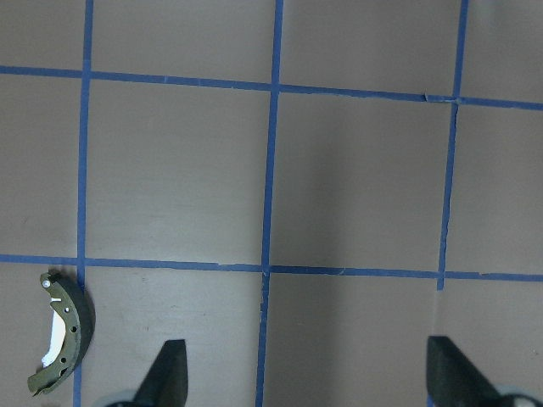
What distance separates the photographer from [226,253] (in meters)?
0.525

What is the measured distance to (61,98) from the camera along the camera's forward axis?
0.501m

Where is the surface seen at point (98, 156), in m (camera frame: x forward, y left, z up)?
(0.508, 0.226, 0.063)

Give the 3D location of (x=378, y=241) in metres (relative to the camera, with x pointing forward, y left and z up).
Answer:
(0.537, -0.143, -0.049)

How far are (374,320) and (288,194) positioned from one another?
21.0 cm

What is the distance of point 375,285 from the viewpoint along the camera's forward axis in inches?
21.26

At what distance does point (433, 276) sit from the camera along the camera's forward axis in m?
0.545

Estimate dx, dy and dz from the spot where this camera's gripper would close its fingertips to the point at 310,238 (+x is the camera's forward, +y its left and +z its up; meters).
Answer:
(0.371, -0.038, 0.012)

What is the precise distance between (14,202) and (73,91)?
0.527ft

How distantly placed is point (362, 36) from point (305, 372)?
0.460 metres

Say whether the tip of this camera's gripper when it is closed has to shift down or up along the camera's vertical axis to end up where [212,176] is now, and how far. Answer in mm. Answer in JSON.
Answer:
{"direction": "up", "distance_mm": 95}

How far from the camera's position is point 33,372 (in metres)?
0.517

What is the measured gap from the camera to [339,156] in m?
0.528

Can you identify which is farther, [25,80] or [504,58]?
[504,58]

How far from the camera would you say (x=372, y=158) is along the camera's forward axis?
0.531 meters

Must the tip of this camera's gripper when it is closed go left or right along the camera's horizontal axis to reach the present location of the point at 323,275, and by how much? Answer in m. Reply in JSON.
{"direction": "right", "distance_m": 0.055}

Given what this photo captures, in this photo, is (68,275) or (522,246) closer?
(68,275)

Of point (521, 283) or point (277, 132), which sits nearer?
point (277, 132)

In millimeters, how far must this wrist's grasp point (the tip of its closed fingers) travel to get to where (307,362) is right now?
413

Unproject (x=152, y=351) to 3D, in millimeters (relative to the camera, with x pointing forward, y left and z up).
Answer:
(526, 162, -196)

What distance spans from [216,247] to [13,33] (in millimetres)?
372

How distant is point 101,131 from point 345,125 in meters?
0.319

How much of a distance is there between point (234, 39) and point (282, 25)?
2.59 inches

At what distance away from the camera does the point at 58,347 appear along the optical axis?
1.667 ft

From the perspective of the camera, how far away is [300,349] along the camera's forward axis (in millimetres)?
538
